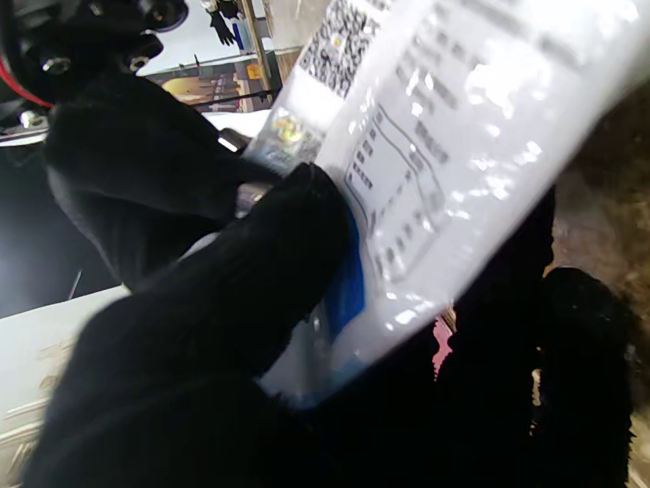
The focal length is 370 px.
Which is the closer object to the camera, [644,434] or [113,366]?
[113,366]

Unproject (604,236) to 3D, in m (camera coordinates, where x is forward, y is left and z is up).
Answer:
(0.090, -0.074, 0.002)

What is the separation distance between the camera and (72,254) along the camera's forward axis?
3.381 m

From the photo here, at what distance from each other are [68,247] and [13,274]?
0.430 meters

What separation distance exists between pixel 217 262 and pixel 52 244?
12.766ft

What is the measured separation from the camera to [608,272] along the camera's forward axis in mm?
91

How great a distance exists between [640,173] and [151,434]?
10.5cm

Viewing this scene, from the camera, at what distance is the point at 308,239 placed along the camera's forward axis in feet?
0.256

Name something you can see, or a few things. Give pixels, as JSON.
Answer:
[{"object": "packet", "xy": [445, 135]}]

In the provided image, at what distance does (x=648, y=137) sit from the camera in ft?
0.236

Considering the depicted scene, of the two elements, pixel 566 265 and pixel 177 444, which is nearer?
pixel 177 444

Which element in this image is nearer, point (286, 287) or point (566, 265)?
point (286, 287)

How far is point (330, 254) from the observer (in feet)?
0.266

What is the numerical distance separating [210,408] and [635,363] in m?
0.106

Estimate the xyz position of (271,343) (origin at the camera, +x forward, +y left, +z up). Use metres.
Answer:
(0.071, 0.010, -0.019)

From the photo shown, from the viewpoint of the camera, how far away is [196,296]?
0.064m

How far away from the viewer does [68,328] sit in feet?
3.701

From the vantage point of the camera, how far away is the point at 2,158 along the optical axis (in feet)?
10.107
